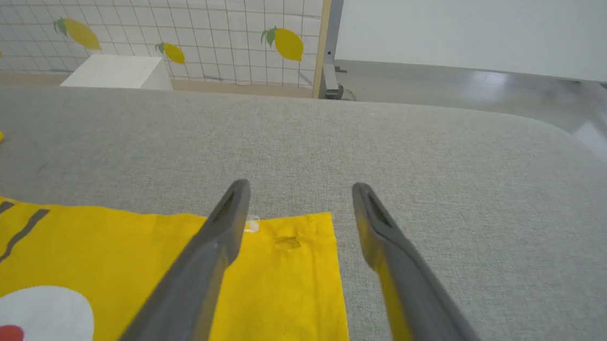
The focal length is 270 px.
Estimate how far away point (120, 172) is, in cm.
22.2
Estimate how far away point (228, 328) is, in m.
0.148
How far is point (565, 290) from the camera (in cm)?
17.8
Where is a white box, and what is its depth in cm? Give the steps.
Location: (113, 72)
Edge pixels: (76, 69), (167, 72)
Size in pixels = sqrt((167 - 76)^2 + (72 - 69)^2) = 91 px
Physical size: about 25.1 cm
Depth = focal length * physical size / size in pixels = 270 * 25.1 / 91 = 74.5 cm
